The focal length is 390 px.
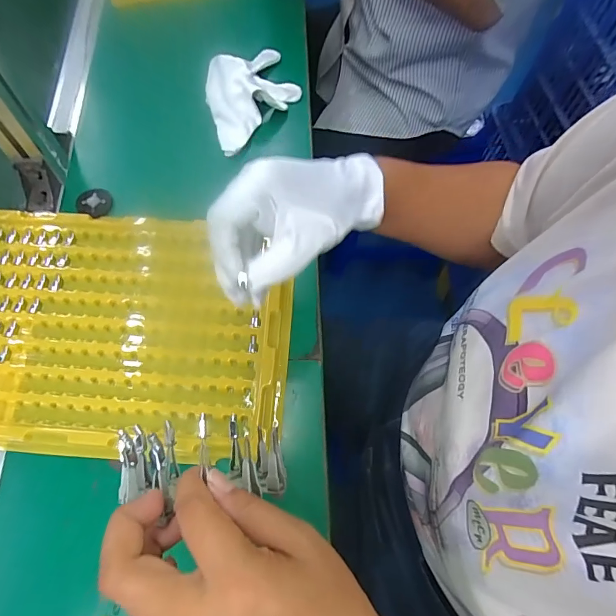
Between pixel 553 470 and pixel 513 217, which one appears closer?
pixel 553 470

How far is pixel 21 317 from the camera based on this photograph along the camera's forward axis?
15.15 inches

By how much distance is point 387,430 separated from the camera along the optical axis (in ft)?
1.421

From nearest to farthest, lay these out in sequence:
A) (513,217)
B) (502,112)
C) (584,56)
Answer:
(513,217) → (584,56) → (502,112)

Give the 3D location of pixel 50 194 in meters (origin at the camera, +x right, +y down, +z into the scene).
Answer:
(-0.306, -0.131, 0.459)

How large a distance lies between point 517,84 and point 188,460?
106.0 cm

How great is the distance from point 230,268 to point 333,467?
302mm

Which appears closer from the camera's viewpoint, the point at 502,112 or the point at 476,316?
the point at 476,316

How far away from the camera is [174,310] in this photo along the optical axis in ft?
1.310

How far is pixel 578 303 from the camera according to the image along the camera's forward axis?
0.758 feet

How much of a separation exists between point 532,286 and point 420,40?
1.911 feet

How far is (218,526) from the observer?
167 millimetres

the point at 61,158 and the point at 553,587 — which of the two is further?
the point at 61,158

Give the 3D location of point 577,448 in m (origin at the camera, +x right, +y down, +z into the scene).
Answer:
(0.133, 0.072, 0.199)

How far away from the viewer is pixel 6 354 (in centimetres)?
36.6

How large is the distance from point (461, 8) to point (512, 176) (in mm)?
432

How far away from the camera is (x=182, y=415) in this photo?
1.147 ft

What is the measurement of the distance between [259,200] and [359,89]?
0.665 metres

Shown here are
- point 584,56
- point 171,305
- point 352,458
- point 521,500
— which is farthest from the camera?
point 584,56

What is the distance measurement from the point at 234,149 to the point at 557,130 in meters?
0.748

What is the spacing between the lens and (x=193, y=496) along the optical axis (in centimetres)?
17.6

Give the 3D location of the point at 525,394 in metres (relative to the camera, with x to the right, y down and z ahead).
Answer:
(0.128, 0.054, 0.240)

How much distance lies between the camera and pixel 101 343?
376 mm
